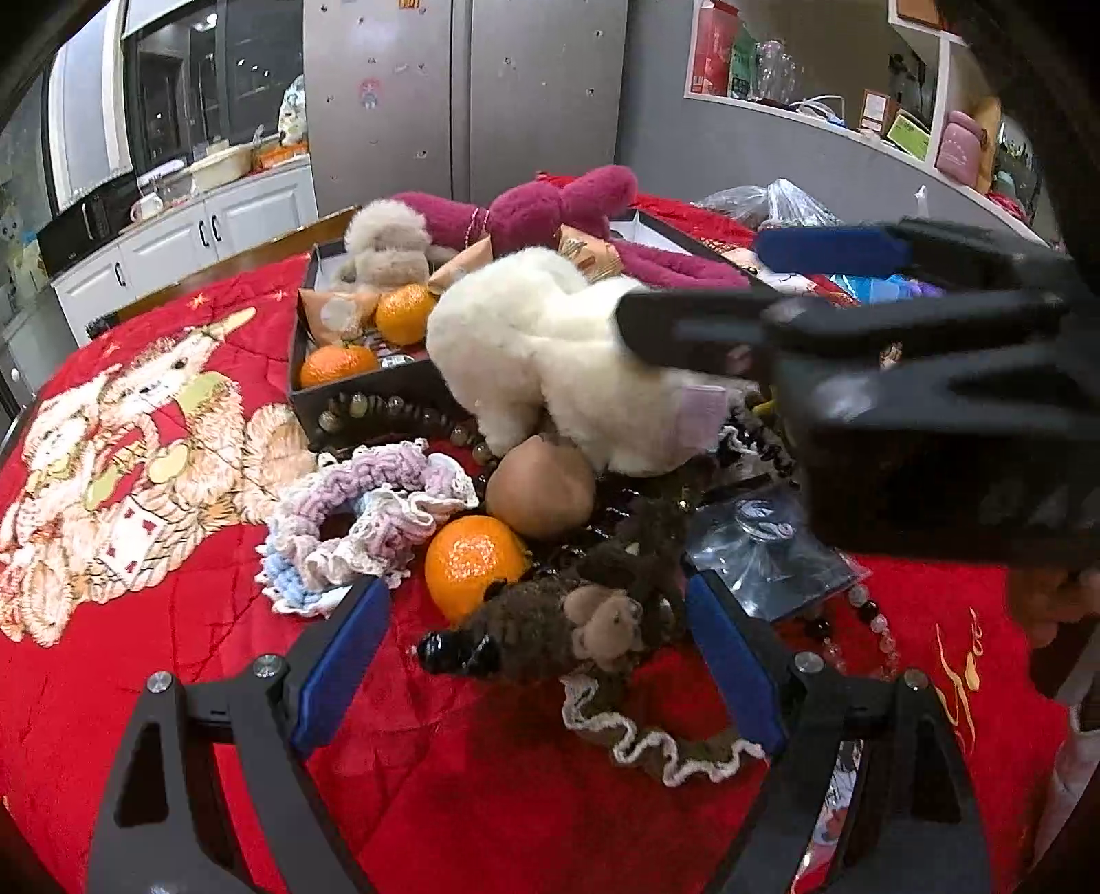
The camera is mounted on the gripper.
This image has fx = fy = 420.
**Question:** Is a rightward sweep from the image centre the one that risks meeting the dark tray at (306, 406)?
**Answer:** No.

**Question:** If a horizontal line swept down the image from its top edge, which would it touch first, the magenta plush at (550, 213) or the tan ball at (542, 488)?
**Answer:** The magenta plush.

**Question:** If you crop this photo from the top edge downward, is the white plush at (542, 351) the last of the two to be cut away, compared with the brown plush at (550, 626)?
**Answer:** No.

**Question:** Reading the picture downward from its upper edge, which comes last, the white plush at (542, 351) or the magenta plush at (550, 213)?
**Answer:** The white plush.

